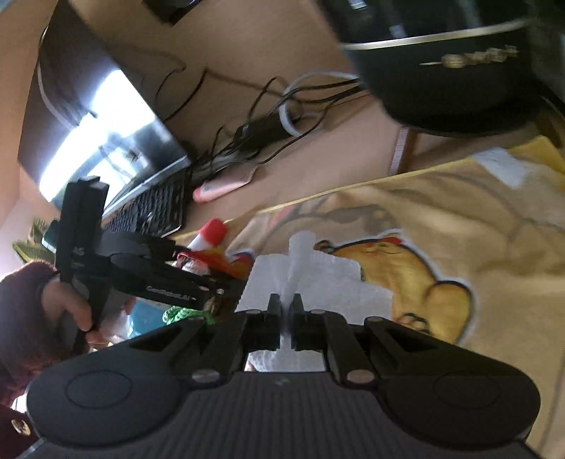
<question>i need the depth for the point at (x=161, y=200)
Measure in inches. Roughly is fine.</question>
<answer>20in</answer>
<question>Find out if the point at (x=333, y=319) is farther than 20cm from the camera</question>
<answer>nope</answer>
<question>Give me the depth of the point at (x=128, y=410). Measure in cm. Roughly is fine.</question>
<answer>4cm</answer>
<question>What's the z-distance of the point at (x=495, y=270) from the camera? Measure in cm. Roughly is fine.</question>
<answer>15cm</answer>
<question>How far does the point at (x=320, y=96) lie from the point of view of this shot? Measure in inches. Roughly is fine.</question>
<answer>14in</answer>
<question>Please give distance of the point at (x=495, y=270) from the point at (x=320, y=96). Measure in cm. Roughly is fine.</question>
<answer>34cm</answer>
